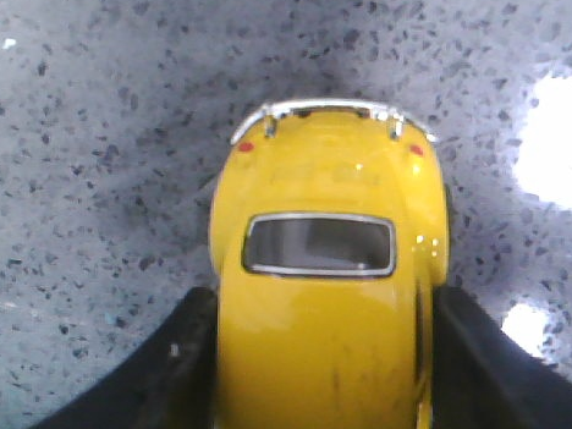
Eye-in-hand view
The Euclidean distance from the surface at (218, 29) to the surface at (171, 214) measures 0.041 metres.
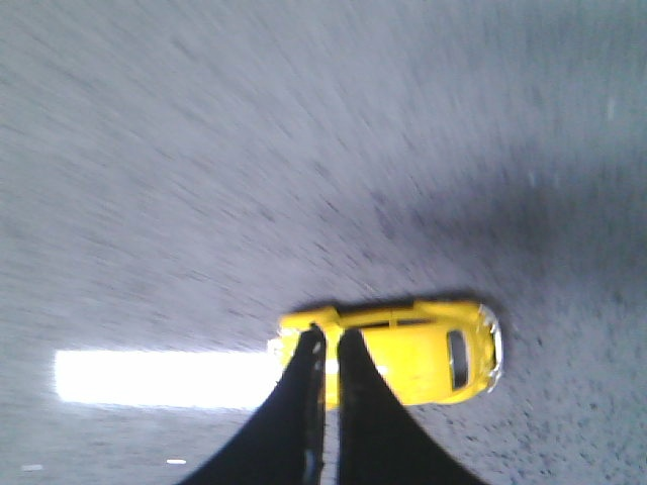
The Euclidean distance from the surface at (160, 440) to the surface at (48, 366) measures 0.075 metres.
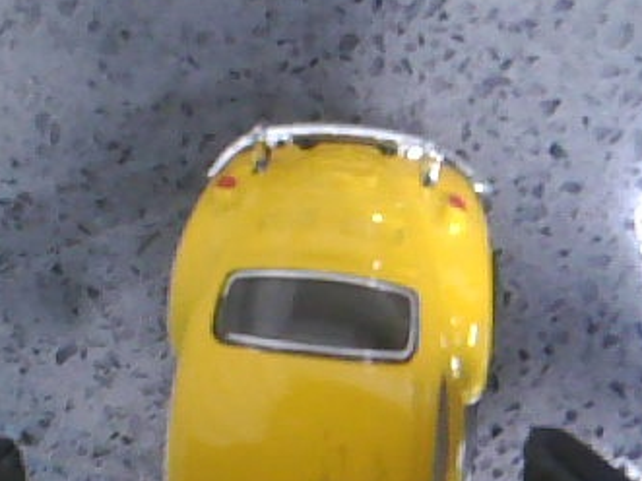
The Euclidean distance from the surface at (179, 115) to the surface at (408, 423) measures 0.064 metres.
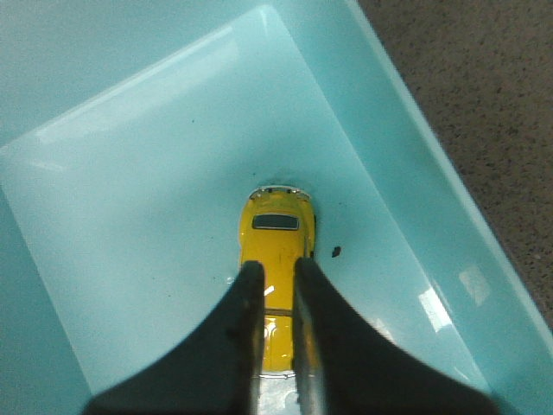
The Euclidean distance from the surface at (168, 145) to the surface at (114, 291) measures 0.099 metres.
